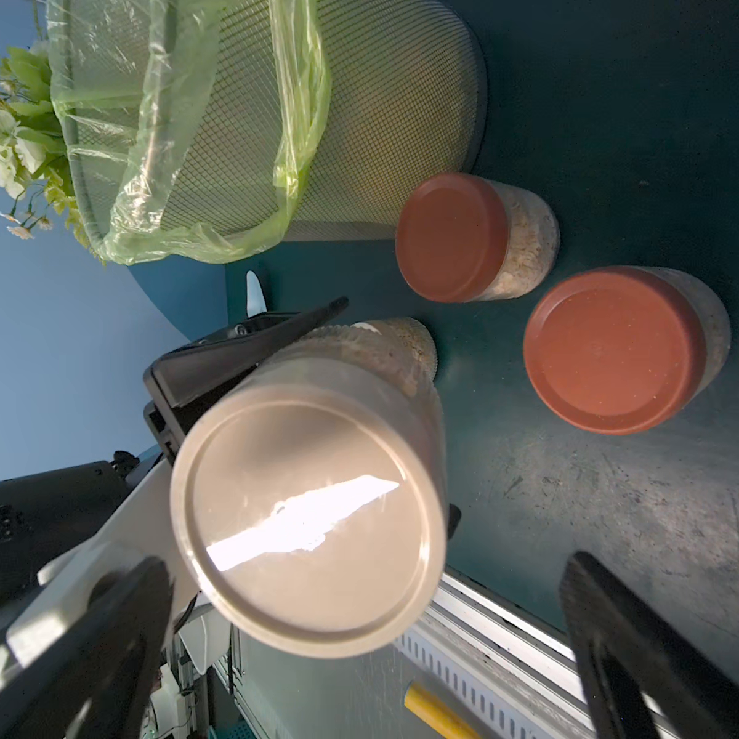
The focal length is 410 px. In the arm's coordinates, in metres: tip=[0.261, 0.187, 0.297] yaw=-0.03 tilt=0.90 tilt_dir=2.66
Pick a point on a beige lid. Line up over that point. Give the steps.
Beige lid: at (307, 506)
Spot straight below the gripper: (396, 560)
Gap right in the image ~ -0.019 m
Gap up in the image ~ 0.009 m
Image right, in the arm's axes = (cos(yaw), sin(yaw)) = (cos(-0.03), sin(-0.03)) = (1.000, -0.030)
Image up, in the arm's axes = (-sin(yaw), cos(yaw)) = (0.030, 1.000)
Move = gap right * image right + gap up * image up = -0.019 * (1.000, -0.030) + 0.009 * (0.030, 1.000) = (-0.019, 0.010) m
New position = tip + move = (0.261, 0.187) + (-0.019, 0.010) = (0.242, 0.197) m
Distance to move = sqrt((-0.019)**2 + 0.010**2) = 0.021 m
Lined up before the move (within 0.02 m)? 0.021 >= 0.02, so no
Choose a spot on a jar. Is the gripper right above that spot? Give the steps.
Jar: at (475, 229)
Spot straight below the gripper: (396, 560)
Gap right in the image ~ -0.086 m (measured parallel to the ground, though from here the point appears right of the landing spot)
Gap up in the image ~ 0.101 m
Image right, in the arm's axes = (cos(yaw), sin(yaw)) = (cos(-0.03), sin(-0.03)) = (1.000, -0.030)
Image up, in the arm's axes = (-sin(yaw), cos(yaw)) = (0.030, 1.000)
Move = gap right * image right + gap up * image up = -0.086 * (1.000, -0.030) + 0.101 * (0.030, 1.000) = (-0.083, 0.104) m
New position = tip + move = (0.261, 0.187) + (-0.083, 0.104) = (0.178, 0.291) m
Distance to move = sqrt((-0.083)**2 + 0.104**2) = 0.133 m
Lined up (within 0.02 m)? 0.133 >= 0.02, so no
